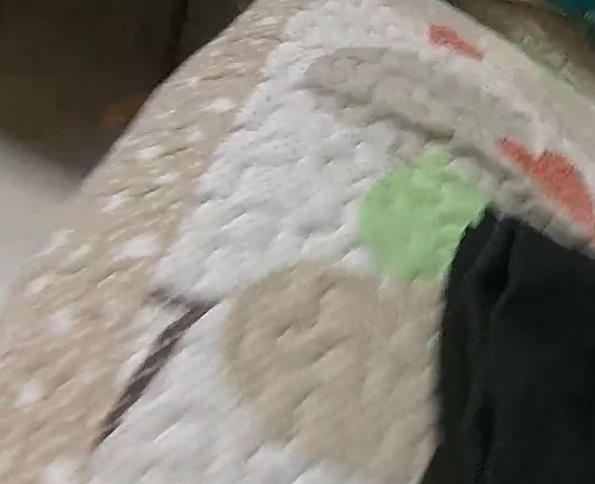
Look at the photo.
What's the distance to the spot at (336, 120) from the camera position?
9.5 inches
depth from camera for the spot at (543, 33)
15.3 inches
What's the camera's distance to the spot at (362, 10)?
12.2 inches
how far the spot at (362, 10) from the spot at (543, 33)
7.9 inches
